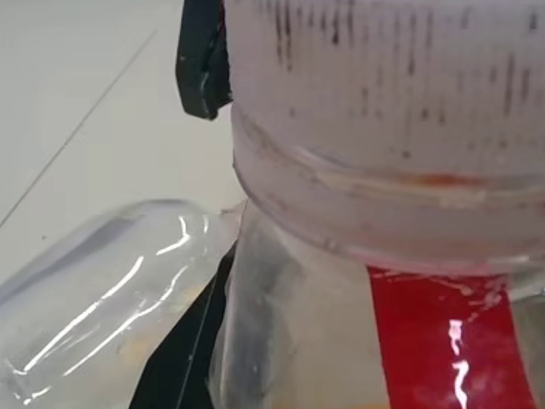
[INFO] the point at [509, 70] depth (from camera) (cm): 5.3
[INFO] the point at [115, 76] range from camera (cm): 45.2
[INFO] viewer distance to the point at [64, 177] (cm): 35.2
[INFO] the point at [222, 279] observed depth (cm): 7.5
